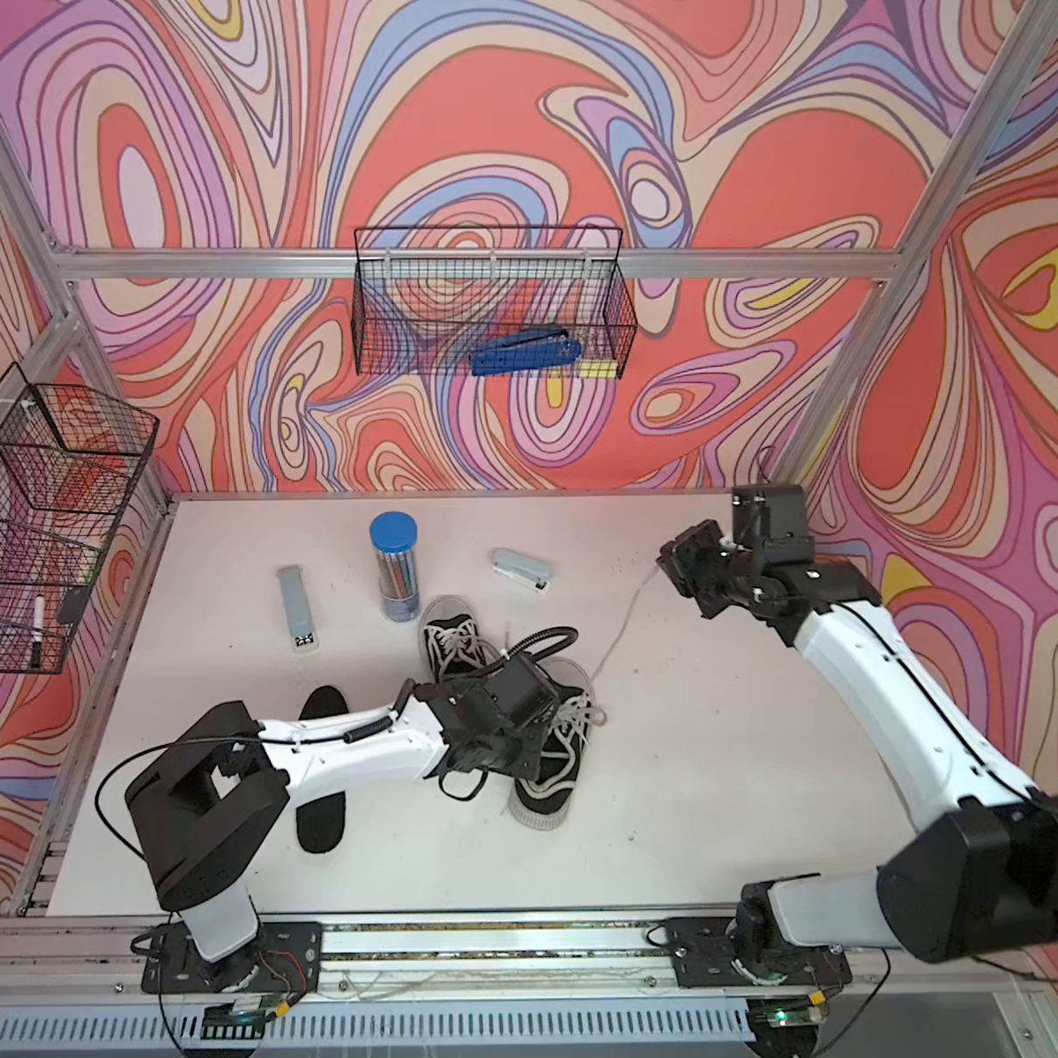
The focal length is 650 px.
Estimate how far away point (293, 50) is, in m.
0.750
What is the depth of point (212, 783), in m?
0.501
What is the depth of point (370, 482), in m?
1.245
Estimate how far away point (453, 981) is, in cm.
74.1
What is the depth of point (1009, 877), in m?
0.439
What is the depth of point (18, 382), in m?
0.823
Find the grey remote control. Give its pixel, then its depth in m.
(300, 617), 0.976 m
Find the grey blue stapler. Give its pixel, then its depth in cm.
(530, 573), 106.4 cm
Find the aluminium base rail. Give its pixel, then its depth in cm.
(455, 980), 74.0 cm
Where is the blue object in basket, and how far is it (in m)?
(555, 347), 0.882 m
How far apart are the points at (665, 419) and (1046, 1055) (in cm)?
94.2
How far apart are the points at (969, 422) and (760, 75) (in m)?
0.496
